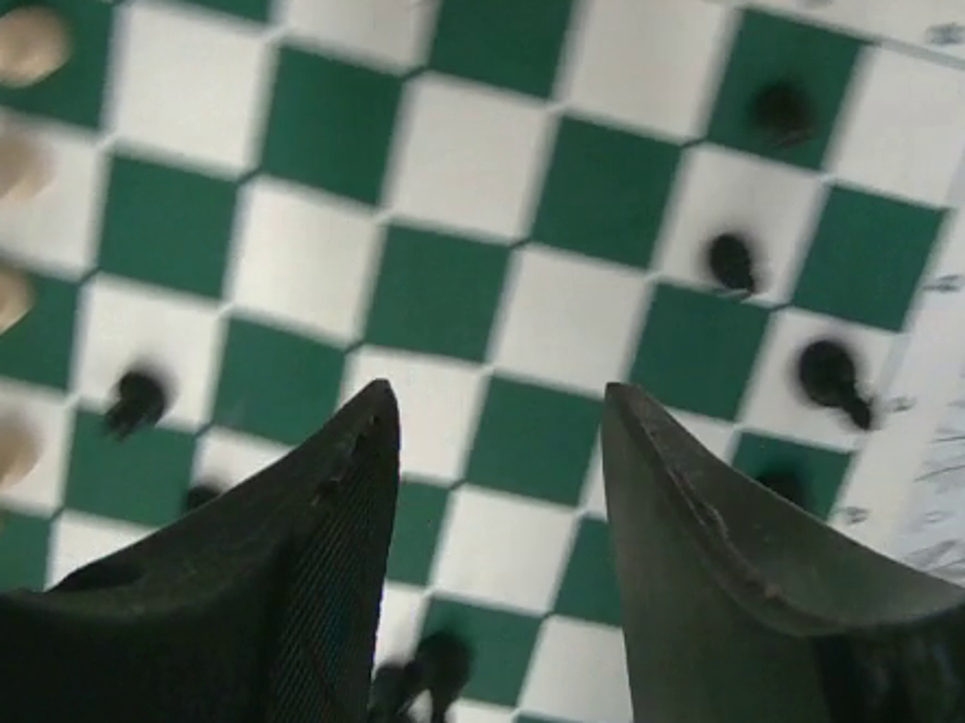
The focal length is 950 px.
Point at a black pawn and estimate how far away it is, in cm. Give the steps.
Location: (140, 396)
Opposite edges: (126, 438), (150, 372)
Span in pixels = √((150 − 126)² + (438 − 372)²) = 70 px
Physical span ≈ 1.9 cm
Distance = focal length × physical span ÷ span in pixels = 950 × 1.9 ÷ 70 = 25.8 cm
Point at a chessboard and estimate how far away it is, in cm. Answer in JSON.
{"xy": [263, 99], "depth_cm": 23.8}
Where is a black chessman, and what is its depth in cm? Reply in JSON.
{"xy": [732, 252], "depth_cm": 25.0}
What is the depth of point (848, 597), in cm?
6.7
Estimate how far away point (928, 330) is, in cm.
26.4
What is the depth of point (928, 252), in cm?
25.7
